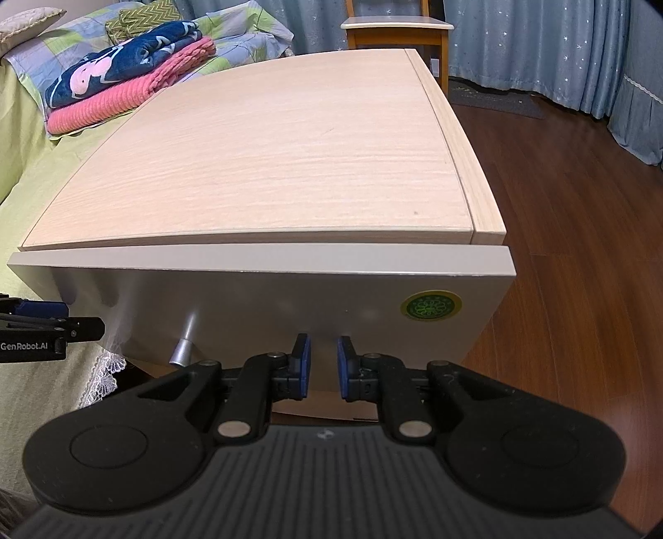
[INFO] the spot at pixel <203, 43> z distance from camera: 67 centimeters
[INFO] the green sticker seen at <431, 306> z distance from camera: 11 centimeters
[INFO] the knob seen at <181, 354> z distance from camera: 16 centimeters
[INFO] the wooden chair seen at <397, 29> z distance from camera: 74 centimeters
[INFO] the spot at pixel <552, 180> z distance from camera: 80 centimeters
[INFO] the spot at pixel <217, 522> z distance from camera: 3 centimeters
